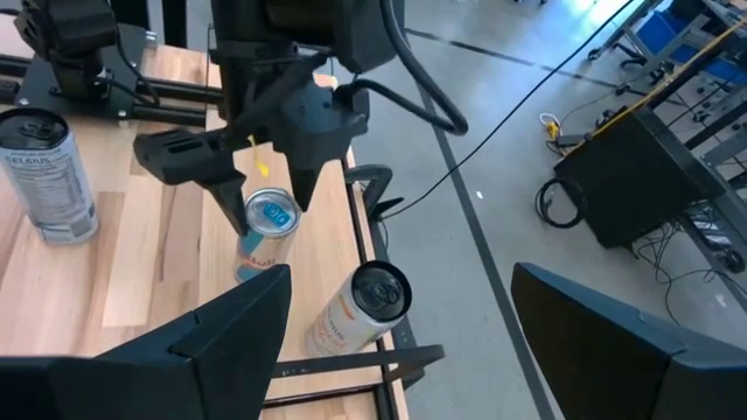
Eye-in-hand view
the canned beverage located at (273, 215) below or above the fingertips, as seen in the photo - above
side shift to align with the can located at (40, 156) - 29.6 cm left
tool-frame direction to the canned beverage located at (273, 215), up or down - down
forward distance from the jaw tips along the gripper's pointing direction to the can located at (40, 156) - 22.3 cm
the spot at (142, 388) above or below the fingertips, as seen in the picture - below
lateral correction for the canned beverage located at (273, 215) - left
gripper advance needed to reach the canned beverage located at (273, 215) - 22.2 cm
